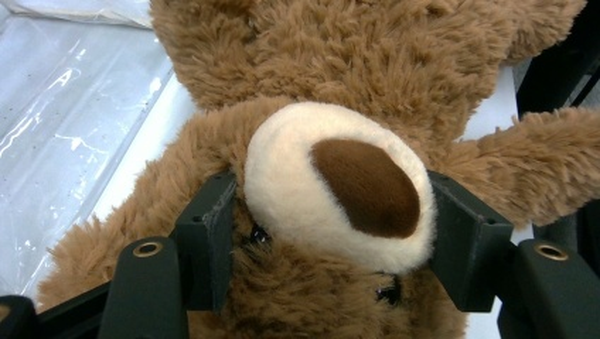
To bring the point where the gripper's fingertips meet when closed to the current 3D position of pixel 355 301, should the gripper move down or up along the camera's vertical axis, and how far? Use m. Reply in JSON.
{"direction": "down", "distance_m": 0.030}

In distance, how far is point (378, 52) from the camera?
142 mm

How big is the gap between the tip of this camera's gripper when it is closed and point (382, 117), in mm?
50

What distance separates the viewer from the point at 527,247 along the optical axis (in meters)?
0.07

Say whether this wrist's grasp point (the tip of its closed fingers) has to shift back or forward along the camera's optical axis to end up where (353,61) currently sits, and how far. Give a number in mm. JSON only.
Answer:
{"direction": "forward", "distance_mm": 31}

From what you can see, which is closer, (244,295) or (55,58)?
(244,295)

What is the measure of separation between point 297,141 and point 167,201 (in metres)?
0.05

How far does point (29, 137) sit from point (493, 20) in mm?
314

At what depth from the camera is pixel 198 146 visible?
4.35 inches

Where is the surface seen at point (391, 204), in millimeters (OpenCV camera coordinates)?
(25, 10, 85)

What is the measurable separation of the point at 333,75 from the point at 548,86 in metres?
0.42

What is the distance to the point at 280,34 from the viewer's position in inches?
6.10

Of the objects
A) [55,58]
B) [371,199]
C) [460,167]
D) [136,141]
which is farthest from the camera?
[55,58]

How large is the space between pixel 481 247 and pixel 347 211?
0.03 metres

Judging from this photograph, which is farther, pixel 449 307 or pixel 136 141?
pixel 136 141

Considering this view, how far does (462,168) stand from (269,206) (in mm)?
89

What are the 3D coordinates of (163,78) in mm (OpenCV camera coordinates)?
(-112, -75, 252)

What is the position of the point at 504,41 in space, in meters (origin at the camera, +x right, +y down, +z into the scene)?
(0.096, -0.060, 0.143)

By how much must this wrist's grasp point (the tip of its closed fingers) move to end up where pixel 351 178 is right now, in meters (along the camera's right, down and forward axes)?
(0.005, -0.005, -0.028)

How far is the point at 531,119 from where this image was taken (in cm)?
13.7

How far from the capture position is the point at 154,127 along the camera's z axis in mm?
230

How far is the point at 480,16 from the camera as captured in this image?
142 millimetres

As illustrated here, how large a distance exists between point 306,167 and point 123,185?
0.17 metres

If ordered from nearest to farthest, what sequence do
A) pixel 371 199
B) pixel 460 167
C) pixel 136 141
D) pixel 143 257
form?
1. pixel 143 257
2. pixel 371 199
3. pixel 460 167
4. pixel 136 141

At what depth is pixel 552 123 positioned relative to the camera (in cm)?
12.7

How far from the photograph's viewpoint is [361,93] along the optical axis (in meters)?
0.14

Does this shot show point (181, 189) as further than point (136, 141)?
No
